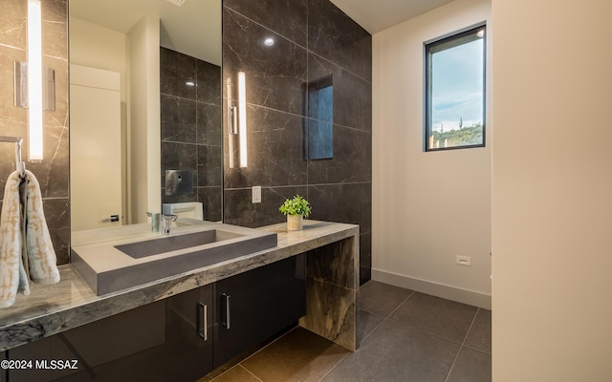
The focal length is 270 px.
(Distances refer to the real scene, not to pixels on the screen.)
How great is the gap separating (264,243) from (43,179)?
952mm

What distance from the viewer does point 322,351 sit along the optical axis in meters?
1.92

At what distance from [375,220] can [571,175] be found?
7.75 feet

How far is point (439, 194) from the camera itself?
8.97ft

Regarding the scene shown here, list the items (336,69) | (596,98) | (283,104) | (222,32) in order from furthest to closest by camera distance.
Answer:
(336,69)
(283,104)
(222,32)
(596,98)

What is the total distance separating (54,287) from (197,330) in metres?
0.51

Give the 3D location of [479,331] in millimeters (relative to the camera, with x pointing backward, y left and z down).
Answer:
(-2127, -1349, 1096)

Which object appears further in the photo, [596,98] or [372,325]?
[372,325]

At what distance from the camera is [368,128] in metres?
3.15

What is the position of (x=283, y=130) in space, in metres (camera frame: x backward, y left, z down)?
(-2.17, 0.18, -0.48)

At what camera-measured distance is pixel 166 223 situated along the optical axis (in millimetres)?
1475

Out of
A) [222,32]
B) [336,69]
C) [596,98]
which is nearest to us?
[596,98]

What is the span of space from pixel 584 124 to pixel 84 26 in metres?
1.99

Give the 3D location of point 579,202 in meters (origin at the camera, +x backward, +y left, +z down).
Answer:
(-0.88, -0.88, 0.04)

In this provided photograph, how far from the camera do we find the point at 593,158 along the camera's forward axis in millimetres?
859

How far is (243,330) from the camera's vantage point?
1347 mm

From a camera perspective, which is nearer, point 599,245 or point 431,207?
point 599,245

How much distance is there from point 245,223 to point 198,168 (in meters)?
0.49

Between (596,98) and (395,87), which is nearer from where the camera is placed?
(596,98)

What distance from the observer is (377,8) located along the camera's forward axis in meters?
2.71

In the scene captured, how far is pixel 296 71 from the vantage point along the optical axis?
2.27 meters

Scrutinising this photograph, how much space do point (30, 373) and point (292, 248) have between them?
1003 millimetres

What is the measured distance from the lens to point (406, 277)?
2.97 m
